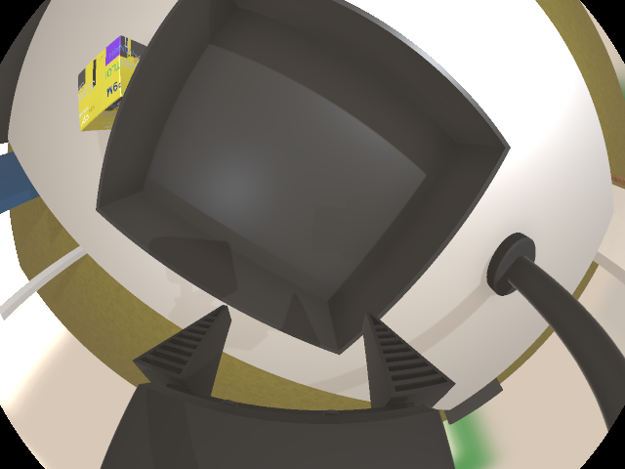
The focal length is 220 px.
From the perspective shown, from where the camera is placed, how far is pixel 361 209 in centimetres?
19.6

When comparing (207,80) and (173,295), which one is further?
(173,295)

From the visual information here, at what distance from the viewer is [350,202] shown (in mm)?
194

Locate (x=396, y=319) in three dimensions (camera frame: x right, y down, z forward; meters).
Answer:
(0.106, 0.106, 0.251)

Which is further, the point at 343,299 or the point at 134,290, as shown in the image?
the point at 134,290

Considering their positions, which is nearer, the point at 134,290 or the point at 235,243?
the point at 235,243

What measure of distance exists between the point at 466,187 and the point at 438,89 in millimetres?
74

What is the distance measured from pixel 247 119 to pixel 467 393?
0.726 m

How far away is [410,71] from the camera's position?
115 millimetres

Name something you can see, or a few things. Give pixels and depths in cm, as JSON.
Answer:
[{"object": "box", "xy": [115, 89], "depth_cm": 9.9}, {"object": "bin", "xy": [295, 160], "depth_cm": 18.1}]

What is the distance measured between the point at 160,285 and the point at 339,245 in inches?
9.26

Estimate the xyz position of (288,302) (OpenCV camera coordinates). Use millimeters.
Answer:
(-22, 63, 197)

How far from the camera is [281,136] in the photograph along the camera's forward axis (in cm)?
17.3

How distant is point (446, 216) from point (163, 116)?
0.259 meters

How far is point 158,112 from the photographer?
0.144m

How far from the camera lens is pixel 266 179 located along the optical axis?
18.7cm

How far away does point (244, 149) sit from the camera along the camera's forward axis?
17.6 centimetres

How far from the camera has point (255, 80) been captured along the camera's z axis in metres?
0.153
